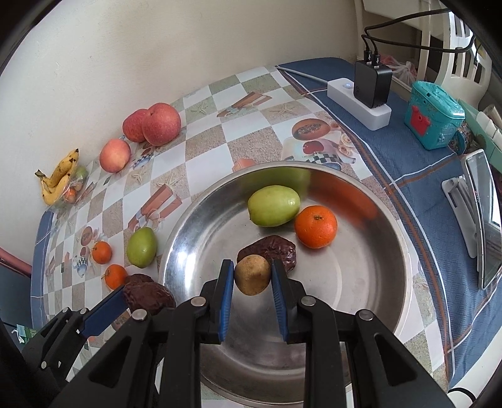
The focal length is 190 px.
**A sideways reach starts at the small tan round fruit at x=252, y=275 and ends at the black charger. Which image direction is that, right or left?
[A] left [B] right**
B

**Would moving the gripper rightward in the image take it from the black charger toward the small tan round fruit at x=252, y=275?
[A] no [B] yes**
A

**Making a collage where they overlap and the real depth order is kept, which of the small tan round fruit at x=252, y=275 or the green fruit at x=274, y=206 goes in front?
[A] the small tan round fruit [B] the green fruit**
A

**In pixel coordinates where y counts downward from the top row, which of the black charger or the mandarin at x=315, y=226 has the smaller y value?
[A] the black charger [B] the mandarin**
A

